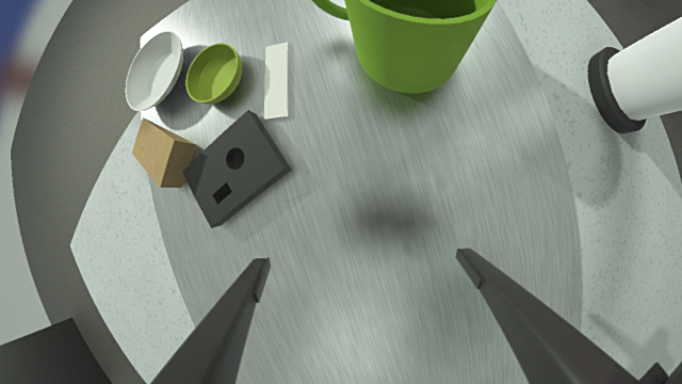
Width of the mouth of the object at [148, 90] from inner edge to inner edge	8.8 centimetres
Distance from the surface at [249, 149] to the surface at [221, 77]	8.4 centimetres
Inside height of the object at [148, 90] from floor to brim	1.9 centimetres
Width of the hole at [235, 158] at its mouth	1.8 centimetres
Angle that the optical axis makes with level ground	81°
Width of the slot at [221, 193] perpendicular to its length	1.0 centimetres
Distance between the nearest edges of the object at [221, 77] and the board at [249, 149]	2.8 centimetres
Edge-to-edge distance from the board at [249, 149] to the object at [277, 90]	0.4 centimetres
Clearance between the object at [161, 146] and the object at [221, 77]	3.7 centimetres
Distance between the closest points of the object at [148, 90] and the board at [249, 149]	7.6 centimetres
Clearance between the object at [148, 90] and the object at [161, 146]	1.5 centimetres
